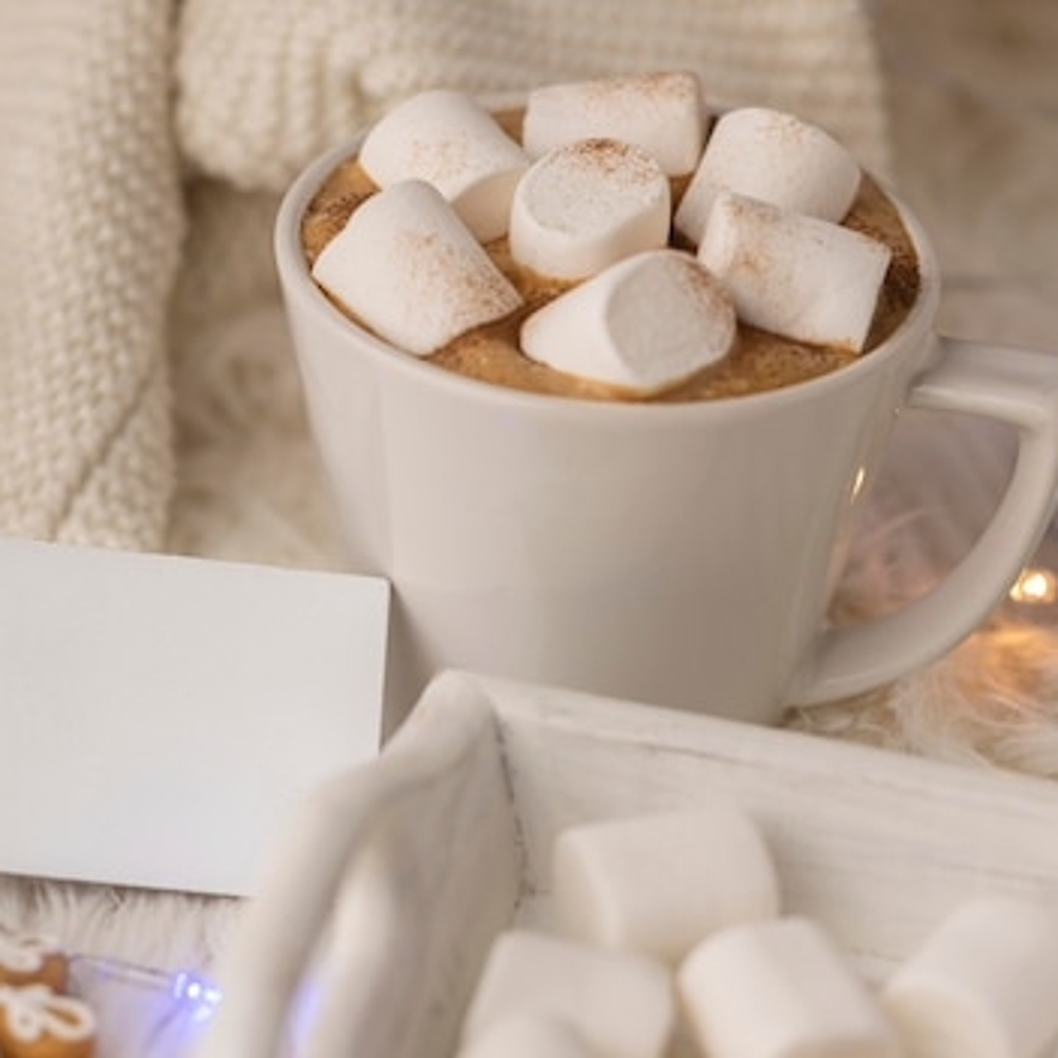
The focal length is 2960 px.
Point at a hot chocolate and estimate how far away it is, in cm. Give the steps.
Pixel: (698, 386)
Endpoints: (308, 259), (897, 326)
Size in pixels = sqrt((897 - 308)^2 + (326 - 259)^2) = 593 px
Actual size ≈ 8.8 cm
Depth = focal length * actual size / size in pixels = 2960 * 8.8 / 593 = 43.9 cm
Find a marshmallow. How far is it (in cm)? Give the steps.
Pixel: (635, 323)
Endpoints: (521, 344), (731, 308)
Size in pixels = sqrt((731 - 521)^2 + (344 - 308)^2) = 213 px
Actual size ≈ 3.1 cm
Depth = focal length * actual size / size in pixels = 2960 * 3.1 / 213 = 43.1 cm
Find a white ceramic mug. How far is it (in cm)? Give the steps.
Pixel: (653, 509)
Endpoints: (329, 485), (1044, 527)
Size in pixels = sqrt((1044 - 329)^2 + (527 - 485)^2) = 716 px
Actual size ≈ 11.0 cm
Depth = focal length * actual size / size in pixels = 2960 * 11.0 / 716 = 45.5 cm
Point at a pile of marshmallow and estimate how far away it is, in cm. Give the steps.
Pixel: (608, 229)
Endpoints: (350, 223), (891, 253)
Size in pixels = sqrt((891 - 350)^2 + (253 - 223)^2) = 542 px
Actual size ≈ 8.2 cm
Depth = focal length * actual size / size in pixels = 2960 * 8.2 / 542 = 44.8 cm
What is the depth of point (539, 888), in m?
0.43
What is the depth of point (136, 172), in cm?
55.1
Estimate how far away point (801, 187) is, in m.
0.46
